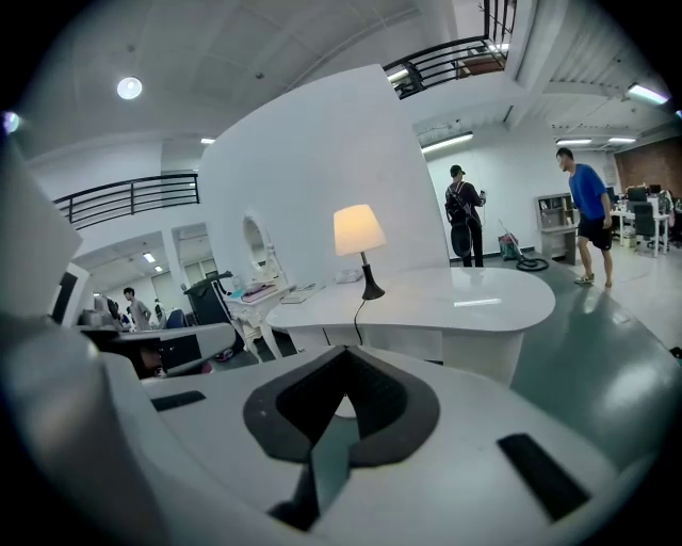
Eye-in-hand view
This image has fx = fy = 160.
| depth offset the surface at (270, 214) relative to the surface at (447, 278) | 82.2 cm |
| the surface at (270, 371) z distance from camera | 7.2 cm |
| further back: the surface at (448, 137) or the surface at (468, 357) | the surface at (448, 137) |
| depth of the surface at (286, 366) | 7.9 cm |
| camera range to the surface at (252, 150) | 132.9 cm |
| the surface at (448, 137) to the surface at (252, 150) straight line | 309.0 cm |
